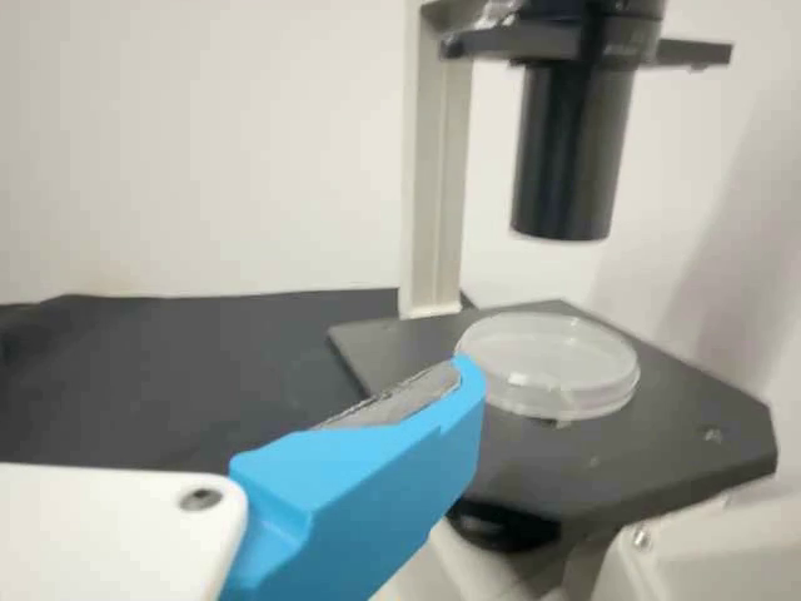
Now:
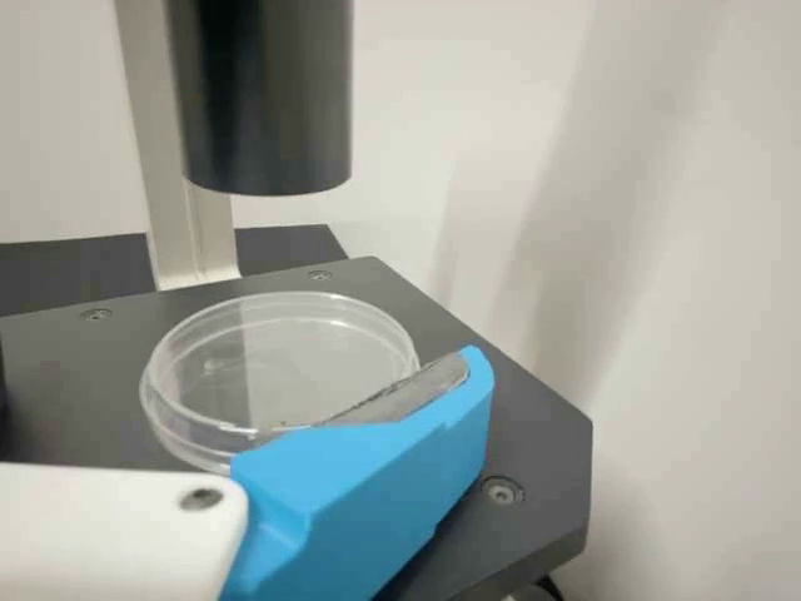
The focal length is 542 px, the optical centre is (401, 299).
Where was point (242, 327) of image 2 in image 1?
[502, 339]
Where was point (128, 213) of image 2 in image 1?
[306, 278]
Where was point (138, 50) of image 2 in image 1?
[427, 162]
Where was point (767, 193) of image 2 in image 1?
out of view
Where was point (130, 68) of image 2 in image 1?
[421, 173]
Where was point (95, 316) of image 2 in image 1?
[390, 329]
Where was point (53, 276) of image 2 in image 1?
[256, 323]
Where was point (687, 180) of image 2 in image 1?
out of view
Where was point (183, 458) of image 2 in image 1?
[493, 406]
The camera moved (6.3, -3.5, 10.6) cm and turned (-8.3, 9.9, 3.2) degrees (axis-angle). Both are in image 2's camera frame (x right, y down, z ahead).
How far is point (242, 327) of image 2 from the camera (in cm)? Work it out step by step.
In image 1: (502, 339)
Lens distortion: small
Corrected for the turn = (502, 339) rotated by (8.3, -9.9, -3.2) degrees = (407, 257)
Parallax in x = 407 − 242 = 165 px
Pixels from centre = 407 − 401 = 6 px
Depth = (focal length × move right − pixels from centre × move ahead) ÷ parallax = (542 × 6.3 − 6 × 10.6) ÷ 165 = (3414.6 − 63.6) ÷ 165 = 3351 ÷ 165 = 20.3 cm
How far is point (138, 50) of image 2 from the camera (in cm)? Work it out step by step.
In image 1: (427, 162)
Lens distortion: small
Corrected for the turn = (427, 162) rotated by (8.3, -9.9, -3.2) degrees = (321, 74)
Parallax in x = 321 − 138 = 183 px
Pixels from centre = 321 − 401 = -80 px
Depth = (focal length × move right − pixels from centre × move ahead) ÷ parallax = (542 × 6.3 − (-80) × 10.6) ÷ 183 = (3414.6 − (-848)) ÷ 183 = 4262.6 ÷ 183 = 23.3 cm
